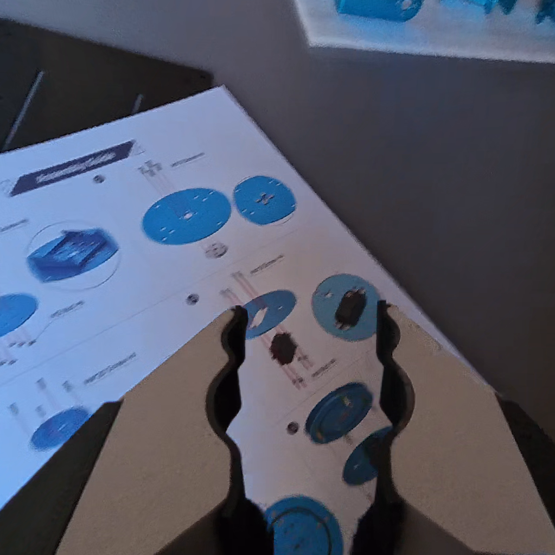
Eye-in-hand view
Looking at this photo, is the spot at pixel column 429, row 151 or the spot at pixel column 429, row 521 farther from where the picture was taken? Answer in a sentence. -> Looking at the spot at pixel column 429, row 151 and the spot at pixel column 429, row 521, the one further back is the spot at pixel column 429, row 151.
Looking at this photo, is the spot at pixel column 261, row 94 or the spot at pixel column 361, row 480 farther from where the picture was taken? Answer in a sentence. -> Looking at the spot at pixel column 261, row 94 and the spot at pixel column 361, row 480, the one further back is the spot at pixel column 261, row 94.
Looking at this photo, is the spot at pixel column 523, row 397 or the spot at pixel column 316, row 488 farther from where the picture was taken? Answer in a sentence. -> Looking at the spot at pixel column 523, row 397 and the spot at pixel column 316, row 488, the one further back is the spot at pixel column 523, row 397.
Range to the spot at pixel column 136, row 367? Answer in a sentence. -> From the lens, the spot at pixel column 136, row 367 is about 19.9 cm away.
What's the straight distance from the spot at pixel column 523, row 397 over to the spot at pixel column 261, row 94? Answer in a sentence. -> Measured in 3D, the distance from the spot at pixel column 523, row 397 to the spot at pixel column 261, row 94 is 24.9 cm.
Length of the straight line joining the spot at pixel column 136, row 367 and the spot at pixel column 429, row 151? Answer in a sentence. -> The spot at pixel column 136, row 367 and the spot at pixel column 429, row 151 sit about 23.7 cm from each other.
